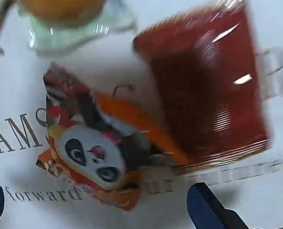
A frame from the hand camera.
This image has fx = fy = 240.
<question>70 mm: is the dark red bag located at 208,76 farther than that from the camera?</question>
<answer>yes</answer>
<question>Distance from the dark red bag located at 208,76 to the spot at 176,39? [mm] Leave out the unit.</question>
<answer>29</answer>
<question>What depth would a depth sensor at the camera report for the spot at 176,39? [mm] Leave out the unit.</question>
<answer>133</answer>
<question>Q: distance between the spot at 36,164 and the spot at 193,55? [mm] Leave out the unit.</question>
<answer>152</answer>
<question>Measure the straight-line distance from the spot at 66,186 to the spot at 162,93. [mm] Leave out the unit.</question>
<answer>115</answer>
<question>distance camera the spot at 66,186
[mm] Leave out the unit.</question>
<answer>191</answer>
